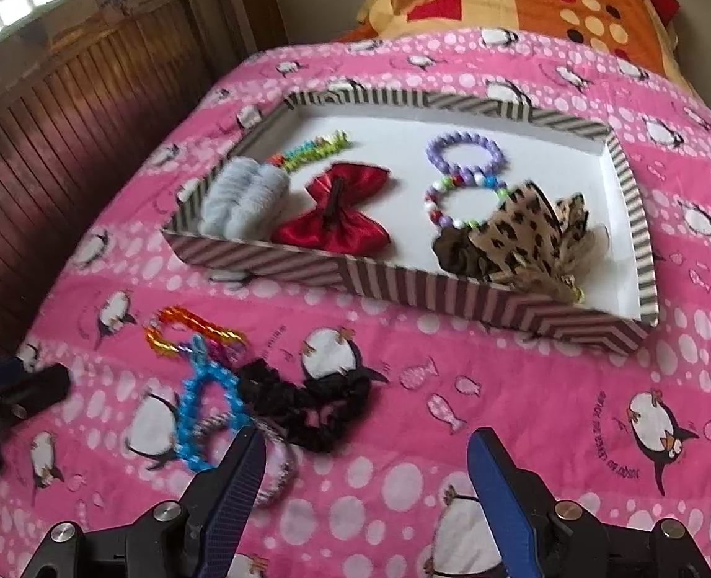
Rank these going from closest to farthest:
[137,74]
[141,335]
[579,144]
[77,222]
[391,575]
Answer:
[391,575] < [141,335] < [579,144] < [77,222] < [137,74]

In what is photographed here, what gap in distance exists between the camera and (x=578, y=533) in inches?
2.28

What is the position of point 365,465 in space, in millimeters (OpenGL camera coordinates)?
(5, -86, -174)

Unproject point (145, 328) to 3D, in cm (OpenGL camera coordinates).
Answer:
(-15.5, -2.5, -25.1)

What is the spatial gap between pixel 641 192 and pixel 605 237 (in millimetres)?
130

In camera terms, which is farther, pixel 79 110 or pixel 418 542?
pixel 79 110

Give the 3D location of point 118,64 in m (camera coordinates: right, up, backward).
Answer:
(-0.365, 0.366, -0.437)

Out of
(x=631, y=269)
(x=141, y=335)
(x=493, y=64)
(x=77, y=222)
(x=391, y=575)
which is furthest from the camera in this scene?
(x=77, y=222)

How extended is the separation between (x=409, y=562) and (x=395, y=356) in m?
0.110

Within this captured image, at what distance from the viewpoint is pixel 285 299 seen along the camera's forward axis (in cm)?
24.4

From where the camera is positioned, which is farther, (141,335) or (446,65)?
(446,65)

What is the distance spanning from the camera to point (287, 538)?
0.155 metres

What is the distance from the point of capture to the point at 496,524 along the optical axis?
7.7 centimetres

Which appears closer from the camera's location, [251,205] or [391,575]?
[391,575]

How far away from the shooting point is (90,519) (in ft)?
0.540

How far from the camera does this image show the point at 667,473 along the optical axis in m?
0.137

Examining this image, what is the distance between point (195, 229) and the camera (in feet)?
0.947

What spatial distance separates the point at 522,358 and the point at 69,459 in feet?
0.996

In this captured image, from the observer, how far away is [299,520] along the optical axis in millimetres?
160

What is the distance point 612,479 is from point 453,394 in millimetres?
100

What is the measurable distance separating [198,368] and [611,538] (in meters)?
0.223

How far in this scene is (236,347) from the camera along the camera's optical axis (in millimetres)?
223

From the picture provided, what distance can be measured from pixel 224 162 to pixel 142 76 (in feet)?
1.286
